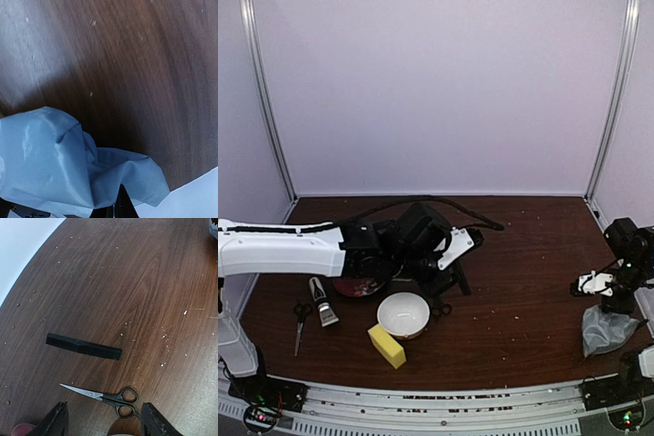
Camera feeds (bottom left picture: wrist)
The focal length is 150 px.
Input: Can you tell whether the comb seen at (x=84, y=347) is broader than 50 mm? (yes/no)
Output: no
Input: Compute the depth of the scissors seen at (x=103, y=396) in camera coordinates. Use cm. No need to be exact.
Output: Depth: 25 cm.
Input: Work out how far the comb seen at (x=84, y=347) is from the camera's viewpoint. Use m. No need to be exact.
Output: The camera is 0.29 m from the comb seen at (x=84, y=347).
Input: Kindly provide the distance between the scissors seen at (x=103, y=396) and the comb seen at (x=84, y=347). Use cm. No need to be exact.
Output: I'd say 10 cm.
